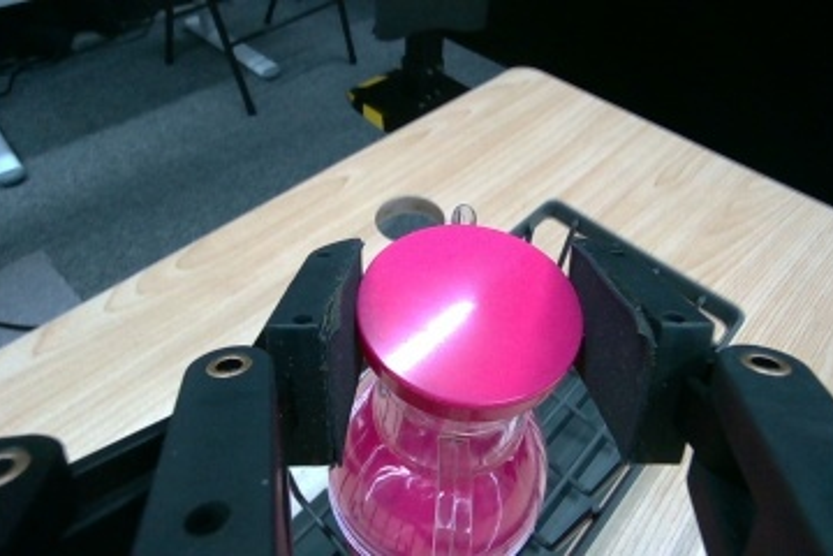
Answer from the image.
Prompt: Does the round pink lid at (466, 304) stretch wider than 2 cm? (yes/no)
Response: yes

